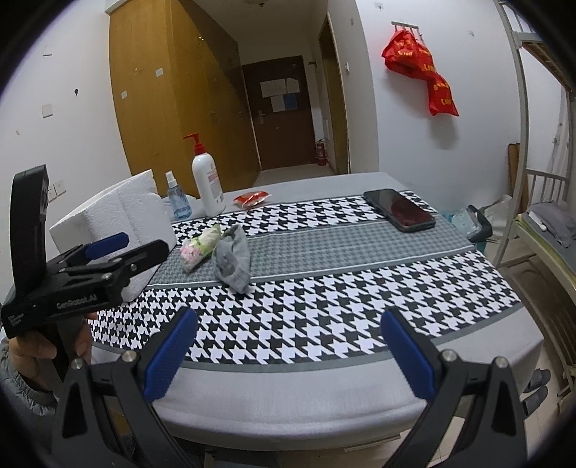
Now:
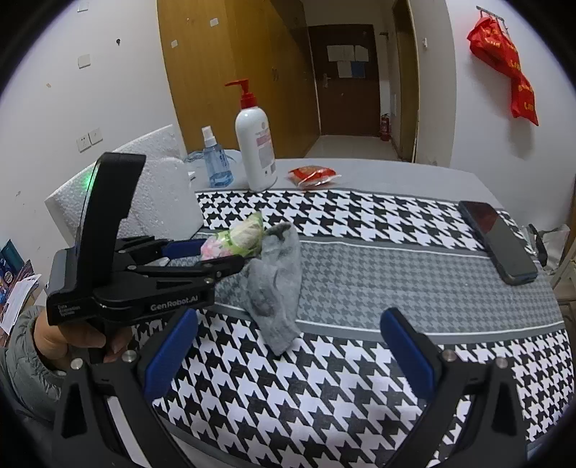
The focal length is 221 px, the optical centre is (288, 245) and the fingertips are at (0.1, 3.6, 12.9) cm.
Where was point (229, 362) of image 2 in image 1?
[211, 309]
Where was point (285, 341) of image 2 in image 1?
[243, 280]
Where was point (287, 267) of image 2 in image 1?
[240, 249]
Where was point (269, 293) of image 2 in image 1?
[230, 256]
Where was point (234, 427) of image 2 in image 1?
[220, 344]
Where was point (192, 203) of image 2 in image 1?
[168, 227]
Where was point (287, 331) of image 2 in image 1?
[243, 274]
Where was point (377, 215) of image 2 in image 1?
[299, 214]
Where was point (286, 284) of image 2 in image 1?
[240, 258]
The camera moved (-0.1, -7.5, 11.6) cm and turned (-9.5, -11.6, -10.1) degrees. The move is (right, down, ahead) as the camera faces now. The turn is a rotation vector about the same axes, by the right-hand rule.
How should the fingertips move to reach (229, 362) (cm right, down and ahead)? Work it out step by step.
In image 1: (211, 309)
Lens distortion: too large to triangulate
Estimated depth ~ 16.0 cm
Right of the camera ~ -4.9 cm
Down from the camera ~ 9.7 cm
Offset = (right, down, depth) - fingertips = (-4.9, 9.7, 16.0) - (0.1, 3.6, 12.9) = (-5.0, 6.1, 3.1) cm
If I closed now, would that point be between the fingertips? no
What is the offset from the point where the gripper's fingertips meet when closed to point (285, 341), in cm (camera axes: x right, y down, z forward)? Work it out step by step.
In image 1: (243, 280)
Lens distortion: small
With the camera's turn undone = (243, 280) rotated by (9.5, 11.6, 10.1) degrees = (286, 239)
Disparity in y = 239 - 341 = -102 px
Pixels from centre = 239 - 245 = -6 px
Depth = (focal length * move down - pixels from centre * move ahead) / disparity = (221 * (-7.5) - (-6) * 11.6) / (-102) = (-1657.5 - (-69.6)) / (-102) = -1587.9 / (-102) = 15.6 cm
Right of the camera ~ -0.2 cm
Down from the camera ~ 7.3 cm
Offset = (right, down, depth) - fingertips = (-0.2, 7.3, 15.6) - (0.1, 3.6, 12.9) = (-0.3, 3.7, 2.7) cm
If I closed now, would that point be between the fingertips? no
